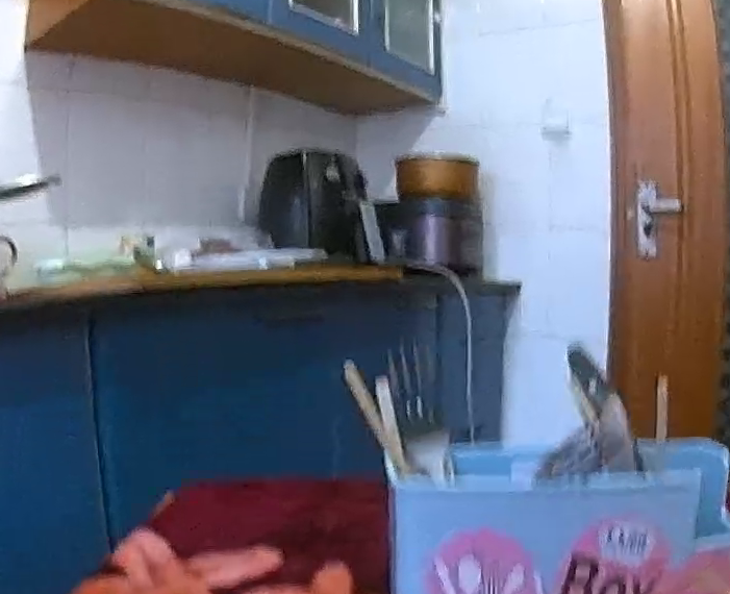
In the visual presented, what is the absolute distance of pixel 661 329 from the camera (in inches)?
56.34

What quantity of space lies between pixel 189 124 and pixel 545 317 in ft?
3.383

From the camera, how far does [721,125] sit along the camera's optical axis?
1.353 meters

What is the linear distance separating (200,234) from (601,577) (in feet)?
4.474

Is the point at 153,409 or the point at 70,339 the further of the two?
the point at 153,409

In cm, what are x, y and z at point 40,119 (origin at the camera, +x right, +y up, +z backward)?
(-64.0, 39.9, -115.9)

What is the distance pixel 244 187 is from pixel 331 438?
2.555 ft

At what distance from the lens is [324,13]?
1387mm

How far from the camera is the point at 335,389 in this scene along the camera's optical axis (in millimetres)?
1121

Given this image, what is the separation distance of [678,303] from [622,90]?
0.553 meters

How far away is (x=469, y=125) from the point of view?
1804mm

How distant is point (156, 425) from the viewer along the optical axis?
2.637 feet

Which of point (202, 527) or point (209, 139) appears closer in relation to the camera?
point (202, 527)

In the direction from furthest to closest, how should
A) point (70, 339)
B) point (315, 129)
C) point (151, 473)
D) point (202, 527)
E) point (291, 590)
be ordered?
point (315, 129) > point (151, 473) > point (70, 339) > point (202, 527) > point (291, 590)

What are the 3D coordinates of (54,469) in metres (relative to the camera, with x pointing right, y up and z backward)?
(-0.366, -0.181, -0.672)

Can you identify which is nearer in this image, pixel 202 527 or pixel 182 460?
pixel 202 527

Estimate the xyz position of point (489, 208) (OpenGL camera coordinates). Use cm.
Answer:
(34.1, 25.6, -177.7)

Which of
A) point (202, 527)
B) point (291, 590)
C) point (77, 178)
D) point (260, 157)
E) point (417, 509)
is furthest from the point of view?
point (260, 157)

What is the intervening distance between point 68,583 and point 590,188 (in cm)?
148.3

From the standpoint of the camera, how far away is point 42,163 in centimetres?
116.7

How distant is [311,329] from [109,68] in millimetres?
780

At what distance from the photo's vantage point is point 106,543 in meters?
0.723

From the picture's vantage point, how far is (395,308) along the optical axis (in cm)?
127.5
